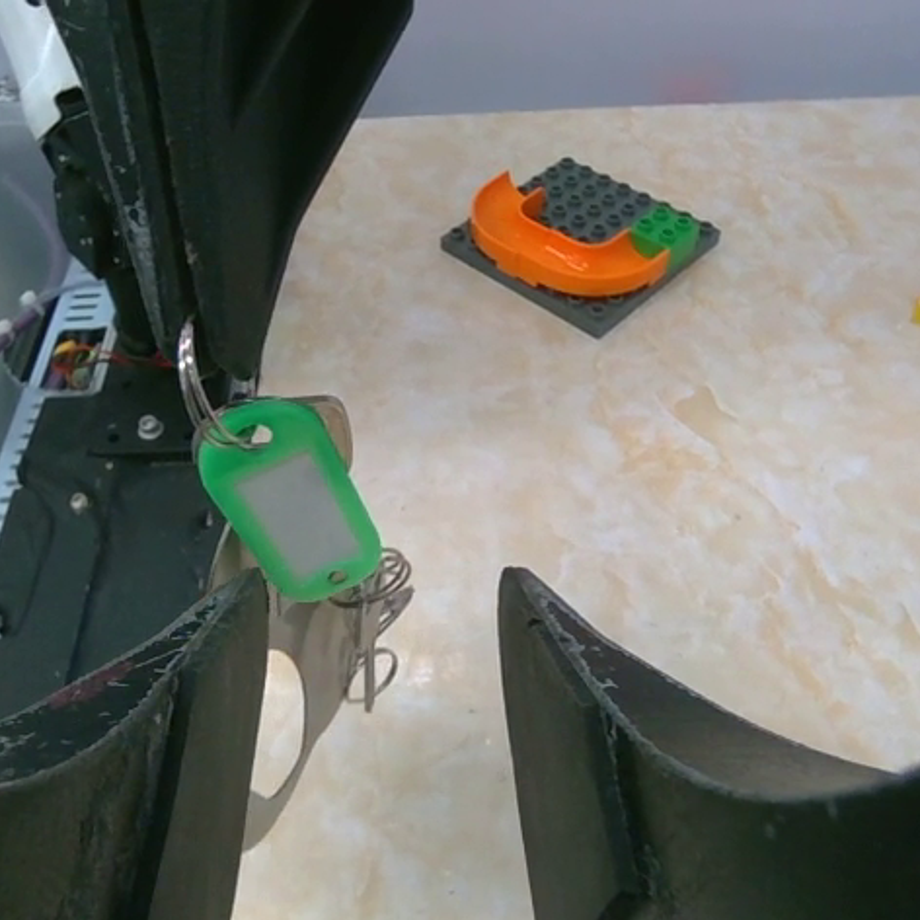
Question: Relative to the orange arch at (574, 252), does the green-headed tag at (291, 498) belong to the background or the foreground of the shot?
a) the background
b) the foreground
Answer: b)

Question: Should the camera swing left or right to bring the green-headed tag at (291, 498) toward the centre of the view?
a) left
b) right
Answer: a)

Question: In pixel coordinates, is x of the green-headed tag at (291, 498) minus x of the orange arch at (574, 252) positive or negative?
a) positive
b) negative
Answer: b)

